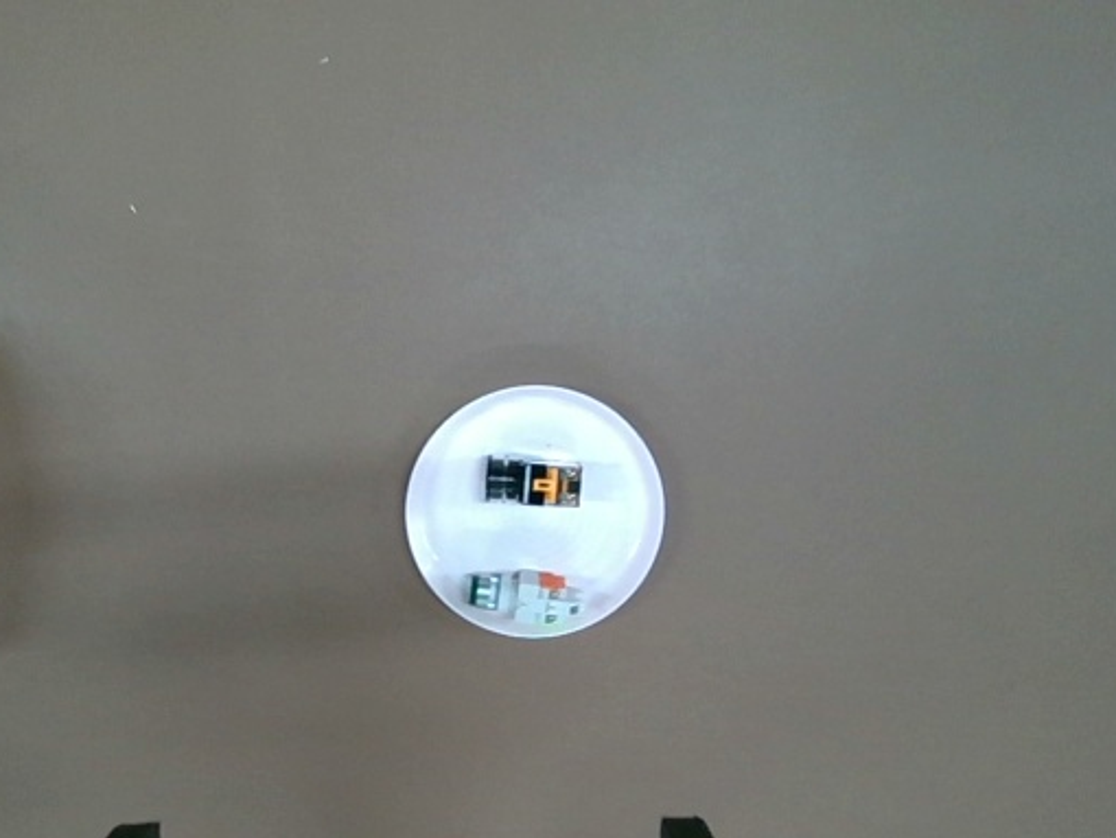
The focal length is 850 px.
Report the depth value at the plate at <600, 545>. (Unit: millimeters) 624 millimeters.
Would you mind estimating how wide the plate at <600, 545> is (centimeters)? 18.7 centimeters.
